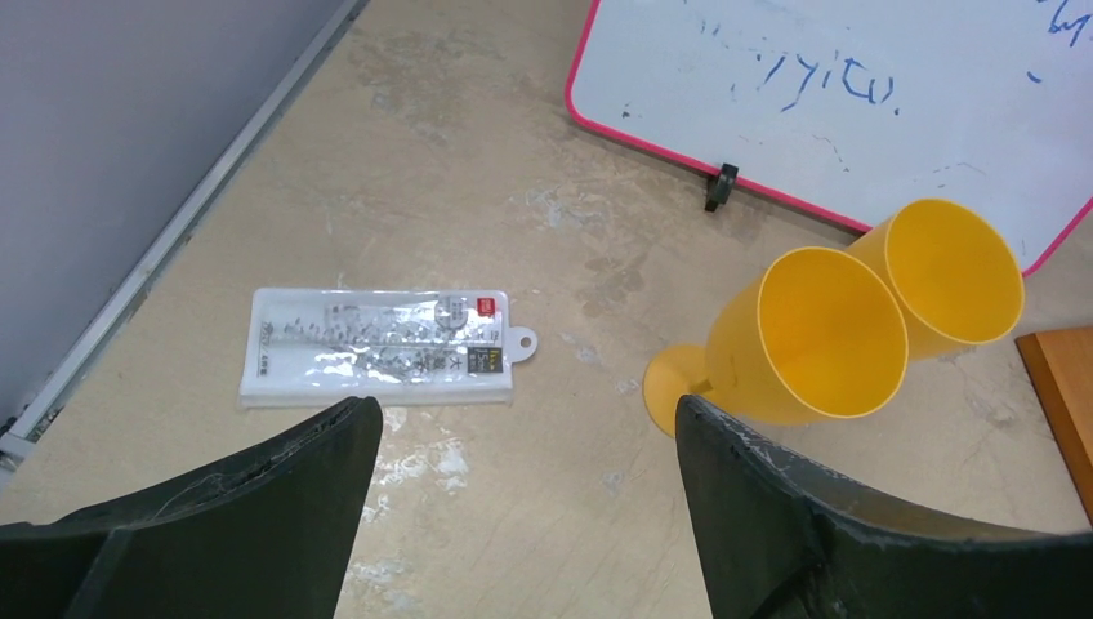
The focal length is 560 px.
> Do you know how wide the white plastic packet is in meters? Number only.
0.08
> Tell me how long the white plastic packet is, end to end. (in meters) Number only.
0.19
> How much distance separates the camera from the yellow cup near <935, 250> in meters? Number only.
0.32
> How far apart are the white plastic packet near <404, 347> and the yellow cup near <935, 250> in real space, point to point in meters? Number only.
0.34
